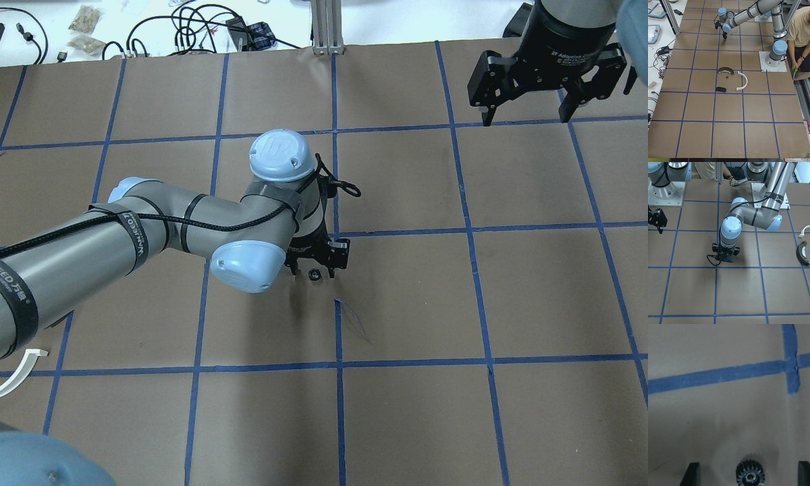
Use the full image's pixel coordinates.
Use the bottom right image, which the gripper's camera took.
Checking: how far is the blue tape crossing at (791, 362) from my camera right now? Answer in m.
0.142 m.
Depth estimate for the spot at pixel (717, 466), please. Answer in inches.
6.6 in.
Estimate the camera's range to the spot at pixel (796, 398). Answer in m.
0.148 m.
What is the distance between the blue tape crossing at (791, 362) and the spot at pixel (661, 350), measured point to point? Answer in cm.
9.1 cm.
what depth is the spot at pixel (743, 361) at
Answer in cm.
14.0 cm.
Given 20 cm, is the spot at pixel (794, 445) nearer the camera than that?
Yep.
